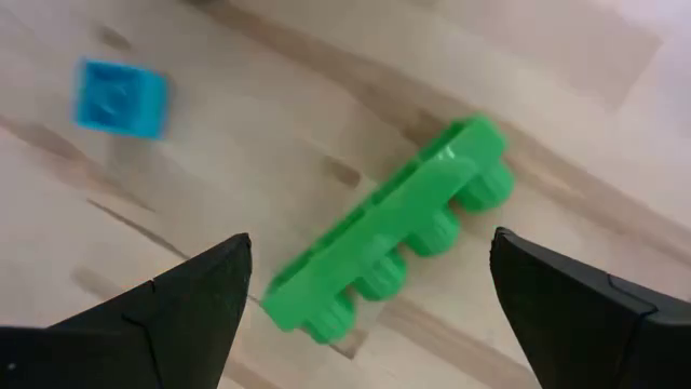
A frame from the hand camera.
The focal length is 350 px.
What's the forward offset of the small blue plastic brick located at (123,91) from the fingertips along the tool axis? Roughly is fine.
around 0.08 meters

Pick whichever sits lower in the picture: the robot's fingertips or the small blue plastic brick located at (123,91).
the robot's fingertips

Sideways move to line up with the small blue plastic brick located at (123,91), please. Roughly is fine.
left by 0.12 meters

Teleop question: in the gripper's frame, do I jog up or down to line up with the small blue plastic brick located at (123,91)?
up

